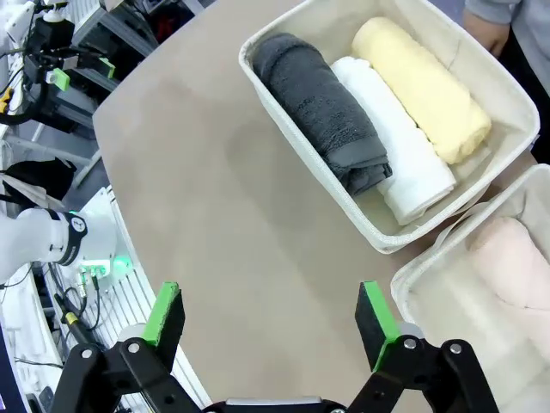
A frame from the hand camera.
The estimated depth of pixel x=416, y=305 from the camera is 35.2 cm.
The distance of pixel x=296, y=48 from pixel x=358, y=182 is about 15.8 cm.
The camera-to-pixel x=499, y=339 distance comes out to 31.3 cm.
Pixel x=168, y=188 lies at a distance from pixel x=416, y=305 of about 39.2 cm.
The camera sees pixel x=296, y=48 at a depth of 30.1 cm.
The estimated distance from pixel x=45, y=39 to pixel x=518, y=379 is 85.6 cm.
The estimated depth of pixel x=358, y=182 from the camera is 28.6 cm.
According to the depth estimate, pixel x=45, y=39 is 33.0 cm from the camera.
